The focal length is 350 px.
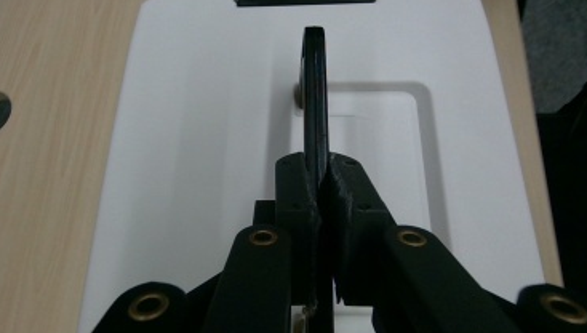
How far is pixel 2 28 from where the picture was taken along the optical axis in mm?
364

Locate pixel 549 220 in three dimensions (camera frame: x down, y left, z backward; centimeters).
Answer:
(4.3, -20.4, -28.1)

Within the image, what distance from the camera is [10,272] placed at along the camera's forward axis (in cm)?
29.5

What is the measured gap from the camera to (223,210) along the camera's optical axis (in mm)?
195

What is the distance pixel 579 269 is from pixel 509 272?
0.263 metres

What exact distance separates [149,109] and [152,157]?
3.2 cm

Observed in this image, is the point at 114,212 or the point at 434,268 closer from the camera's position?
the point at 434,268

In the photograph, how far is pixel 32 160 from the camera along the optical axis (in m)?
0.322

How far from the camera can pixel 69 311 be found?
0.284 m

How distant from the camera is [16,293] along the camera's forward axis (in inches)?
11.43

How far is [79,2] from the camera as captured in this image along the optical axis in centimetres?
36.6

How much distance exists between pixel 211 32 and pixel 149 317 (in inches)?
8.10

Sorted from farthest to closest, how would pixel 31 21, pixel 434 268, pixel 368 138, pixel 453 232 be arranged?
pixel 31 21 → pixel 368 138 → pixel 453 232 → pixel 434 268

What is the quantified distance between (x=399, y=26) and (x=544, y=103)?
101.2 cm

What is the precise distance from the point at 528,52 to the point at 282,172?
3.985 feet

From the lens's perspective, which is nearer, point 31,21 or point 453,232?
point 453,232

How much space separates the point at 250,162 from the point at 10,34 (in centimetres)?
35.1

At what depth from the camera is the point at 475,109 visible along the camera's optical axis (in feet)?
0.677

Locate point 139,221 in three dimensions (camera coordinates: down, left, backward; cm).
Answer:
(3.1, 8.6, -19.3)

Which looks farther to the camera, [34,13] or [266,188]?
[34,13]

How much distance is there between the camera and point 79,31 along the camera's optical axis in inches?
14.05

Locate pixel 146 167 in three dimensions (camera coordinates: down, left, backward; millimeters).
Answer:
(0, 87, -202)

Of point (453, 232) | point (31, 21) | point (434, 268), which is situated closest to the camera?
point (434, 268)
